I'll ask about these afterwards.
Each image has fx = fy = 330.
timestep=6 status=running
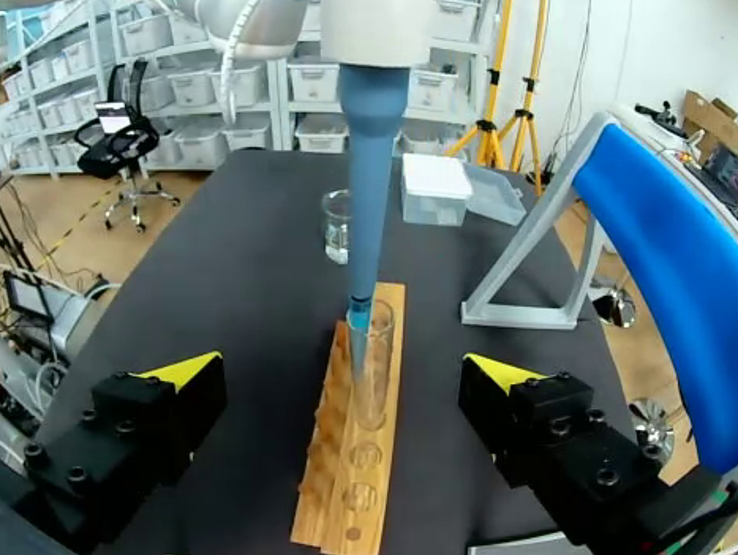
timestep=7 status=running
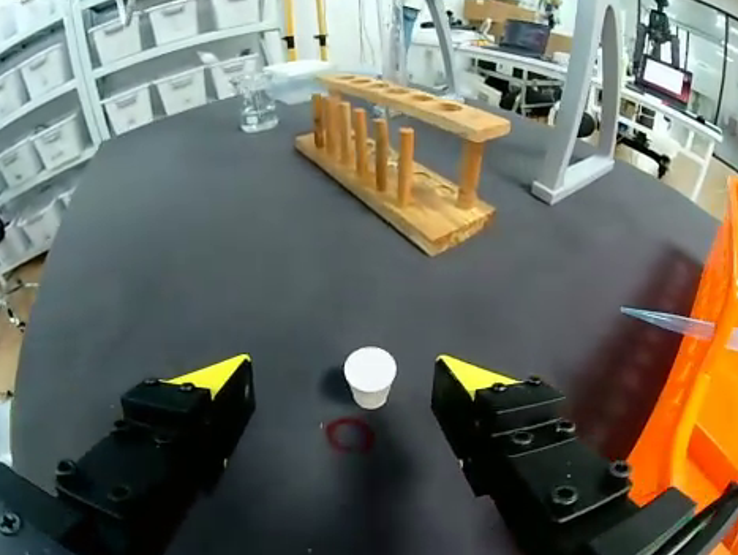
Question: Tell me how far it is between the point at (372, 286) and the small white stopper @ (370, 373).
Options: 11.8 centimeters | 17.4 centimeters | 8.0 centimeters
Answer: 8.0 centimeters

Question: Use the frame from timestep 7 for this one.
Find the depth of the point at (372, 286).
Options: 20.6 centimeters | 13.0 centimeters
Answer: 20.6 centimeters

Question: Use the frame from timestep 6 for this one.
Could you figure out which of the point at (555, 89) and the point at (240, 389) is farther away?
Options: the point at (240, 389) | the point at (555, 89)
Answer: the point at (555, 89)

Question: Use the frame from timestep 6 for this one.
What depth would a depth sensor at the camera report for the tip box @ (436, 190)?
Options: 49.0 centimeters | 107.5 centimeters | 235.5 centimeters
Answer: 49.0 centimeters

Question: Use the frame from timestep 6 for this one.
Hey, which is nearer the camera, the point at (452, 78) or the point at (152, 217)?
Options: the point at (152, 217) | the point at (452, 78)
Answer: the point at (452, 78)

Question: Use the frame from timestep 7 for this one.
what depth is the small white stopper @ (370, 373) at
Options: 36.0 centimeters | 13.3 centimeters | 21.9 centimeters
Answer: 13.3 centimeters

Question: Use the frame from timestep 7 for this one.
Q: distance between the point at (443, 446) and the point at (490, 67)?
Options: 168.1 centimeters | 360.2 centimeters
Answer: 360.2 centimeters

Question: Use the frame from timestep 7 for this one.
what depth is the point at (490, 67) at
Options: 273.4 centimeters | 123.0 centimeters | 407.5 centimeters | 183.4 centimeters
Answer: 273.4 centimeters

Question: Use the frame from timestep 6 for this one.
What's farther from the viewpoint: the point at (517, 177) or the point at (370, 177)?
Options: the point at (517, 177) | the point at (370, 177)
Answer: the point at (517, 177)

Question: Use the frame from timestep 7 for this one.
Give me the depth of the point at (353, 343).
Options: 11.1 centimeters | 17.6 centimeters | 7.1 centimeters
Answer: 17.6 centimeters

